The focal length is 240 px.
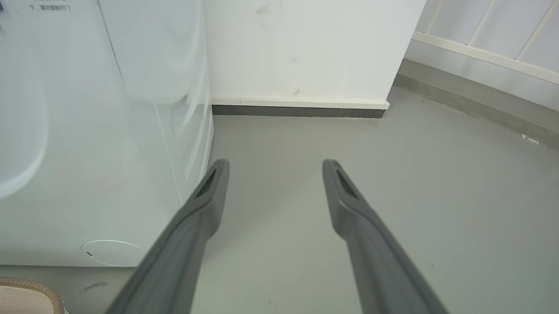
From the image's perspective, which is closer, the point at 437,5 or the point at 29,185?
the point at 29,185

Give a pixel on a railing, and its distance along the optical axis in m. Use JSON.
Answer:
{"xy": [503, 60], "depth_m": 1.100}

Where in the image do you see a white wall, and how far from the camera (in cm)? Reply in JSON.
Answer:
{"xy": [312, 40], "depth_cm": 78.3}

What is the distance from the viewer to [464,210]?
0.662 meters

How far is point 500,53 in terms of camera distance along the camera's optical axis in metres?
1.115

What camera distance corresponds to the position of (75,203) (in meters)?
0.305

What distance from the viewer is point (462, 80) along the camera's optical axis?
4.059 ft

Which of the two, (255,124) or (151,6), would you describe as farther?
(255,124)

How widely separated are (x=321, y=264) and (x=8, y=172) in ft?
1.790

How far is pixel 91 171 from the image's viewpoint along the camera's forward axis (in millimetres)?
269

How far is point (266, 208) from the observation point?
0.620 meters

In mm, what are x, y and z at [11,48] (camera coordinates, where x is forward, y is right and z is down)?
(188, -238, -97)

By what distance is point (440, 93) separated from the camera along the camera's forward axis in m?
1.141

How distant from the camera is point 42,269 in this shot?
1.449ft

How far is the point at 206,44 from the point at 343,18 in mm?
449

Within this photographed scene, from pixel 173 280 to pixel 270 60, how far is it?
2.744ft

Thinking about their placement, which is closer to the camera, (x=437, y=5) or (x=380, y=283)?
(x=380, y=283)

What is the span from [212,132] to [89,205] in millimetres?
534

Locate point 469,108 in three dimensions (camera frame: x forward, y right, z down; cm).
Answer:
(108.2, 87.2, -22.4)
